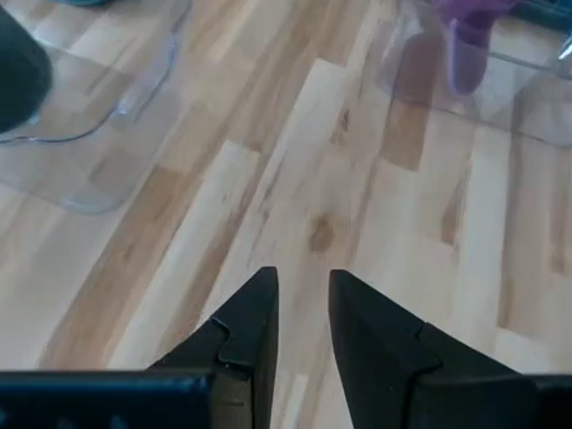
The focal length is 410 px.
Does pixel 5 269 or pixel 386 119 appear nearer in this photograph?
pixel 5 269

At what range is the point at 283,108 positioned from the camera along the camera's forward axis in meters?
0.41

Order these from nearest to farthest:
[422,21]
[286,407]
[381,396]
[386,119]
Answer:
[381,396] → [286,407] → [386,119] → [422,21]

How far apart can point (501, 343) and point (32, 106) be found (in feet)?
1.44

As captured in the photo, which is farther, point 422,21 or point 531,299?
point 422,21

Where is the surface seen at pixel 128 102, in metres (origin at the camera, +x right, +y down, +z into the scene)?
(-0.148, -0.105, 0.381)

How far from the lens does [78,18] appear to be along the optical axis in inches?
16.62

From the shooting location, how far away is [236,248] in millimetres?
331

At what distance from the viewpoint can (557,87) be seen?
0.49 meters

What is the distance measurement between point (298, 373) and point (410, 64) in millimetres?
360

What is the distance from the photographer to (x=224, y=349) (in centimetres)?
6.4

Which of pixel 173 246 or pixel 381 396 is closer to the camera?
pixel 381 396

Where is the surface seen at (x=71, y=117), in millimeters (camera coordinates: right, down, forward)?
(-192, -87, 363)

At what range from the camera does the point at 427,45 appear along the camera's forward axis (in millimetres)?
494

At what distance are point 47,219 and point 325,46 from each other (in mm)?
333

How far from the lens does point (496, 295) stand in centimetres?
35.1

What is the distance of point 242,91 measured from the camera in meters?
0.41

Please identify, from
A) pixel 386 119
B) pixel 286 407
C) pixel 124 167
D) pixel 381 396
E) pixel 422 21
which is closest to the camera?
pixel 381 396

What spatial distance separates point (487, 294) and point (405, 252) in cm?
7.6

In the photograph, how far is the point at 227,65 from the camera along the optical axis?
424mm

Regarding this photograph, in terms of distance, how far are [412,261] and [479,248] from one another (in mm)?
68

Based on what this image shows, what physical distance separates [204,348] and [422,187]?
360 mm

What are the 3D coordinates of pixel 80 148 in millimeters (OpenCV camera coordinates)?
(-177, -57, 349)
